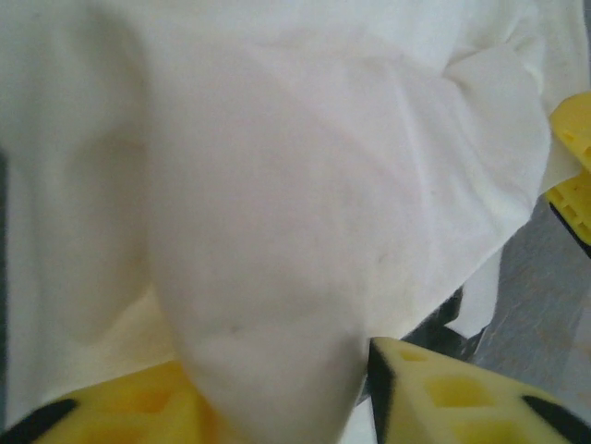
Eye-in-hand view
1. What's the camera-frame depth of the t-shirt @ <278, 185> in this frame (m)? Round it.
0.10 m
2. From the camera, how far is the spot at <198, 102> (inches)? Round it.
4 in
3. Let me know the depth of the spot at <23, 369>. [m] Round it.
0.09 m
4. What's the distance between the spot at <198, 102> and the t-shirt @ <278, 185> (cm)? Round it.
3 cm
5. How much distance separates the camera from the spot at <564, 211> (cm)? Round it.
18 cm
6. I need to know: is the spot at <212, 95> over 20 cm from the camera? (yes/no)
no
